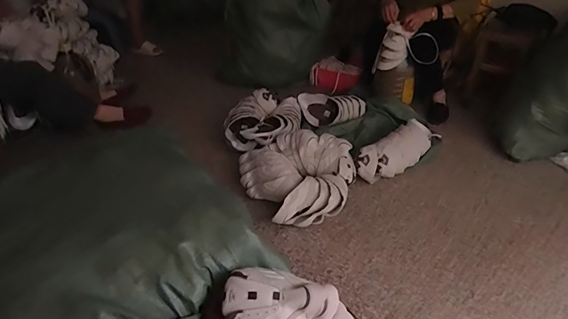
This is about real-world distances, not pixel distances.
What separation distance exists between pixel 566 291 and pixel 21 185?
1.426 m

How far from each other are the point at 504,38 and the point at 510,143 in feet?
2.014

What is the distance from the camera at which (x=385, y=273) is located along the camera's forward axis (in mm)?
1076

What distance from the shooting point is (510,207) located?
4.269 feet

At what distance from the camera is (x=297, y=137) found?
1381mm

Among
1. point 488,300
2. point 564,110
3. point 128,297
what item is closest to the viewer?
point 128,297

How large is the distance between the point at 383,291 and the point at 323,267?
0.175 metres

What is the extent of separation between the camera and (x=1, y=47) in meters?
1.159

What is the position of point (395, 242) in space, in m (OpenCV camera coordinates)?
(0.340, 0.252, 1.169)

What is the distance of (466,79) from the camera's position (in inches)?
75.04

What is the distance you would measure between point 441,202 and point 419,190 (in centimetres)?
8.9

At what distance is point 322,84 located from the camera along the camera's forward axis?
207.0 cm

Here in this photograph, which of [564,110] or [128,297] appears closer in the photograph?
[128,297]

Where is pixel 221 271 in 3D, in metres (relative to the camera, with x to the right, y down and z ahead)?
(-0.129, 0.232, 0.792)

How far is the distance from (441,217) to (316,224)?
1.374ft

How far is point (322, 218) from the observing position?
1.214 meters

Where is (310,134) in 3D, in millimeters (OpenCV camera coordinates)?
(96, -88, 1376)

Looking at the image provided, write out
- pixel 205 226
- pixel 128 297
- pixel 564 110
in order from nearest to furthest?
1. pixel 128 297
2. pixel 205 226
3. pixel 564 110

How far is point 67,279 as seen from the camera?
68.9 centimetres

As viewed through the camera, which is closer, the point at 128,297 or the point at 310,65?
the point at 128,297

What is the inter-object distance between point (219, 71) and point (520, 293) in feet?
4.866

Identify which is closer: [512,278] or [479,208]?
[512,278]

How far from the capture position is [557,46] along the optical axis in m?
1.539
